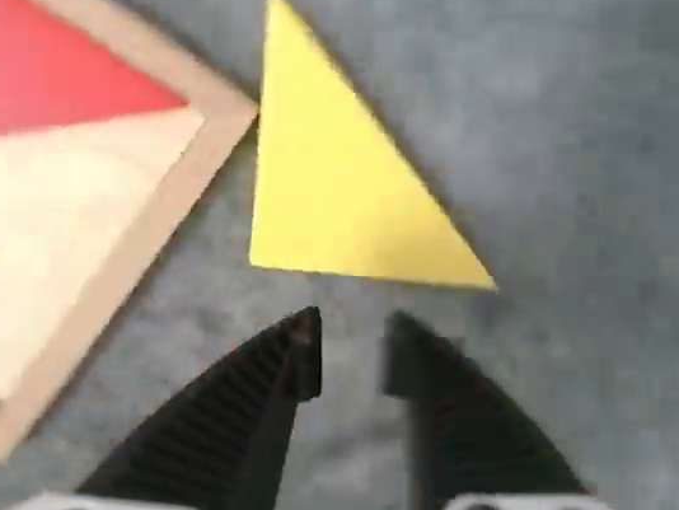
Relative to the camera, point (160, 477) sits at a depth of 0.083 m.
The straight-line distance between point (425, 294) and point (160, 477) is 0.106 m.
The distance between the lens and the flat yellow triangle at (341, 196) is 0.152 m.
